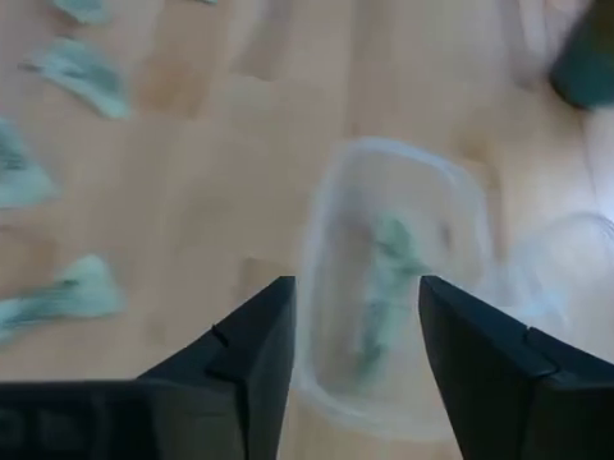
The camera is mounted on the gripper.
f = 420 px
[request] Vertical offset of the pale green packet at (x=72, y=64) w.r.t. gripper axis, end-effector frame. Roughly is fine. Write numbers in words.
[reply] up: sixty millimetres
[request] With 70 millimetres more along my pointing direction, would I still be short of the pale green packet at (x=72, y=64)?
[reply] yes
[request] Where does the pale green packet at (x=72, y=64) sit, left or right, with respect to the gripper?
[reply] left
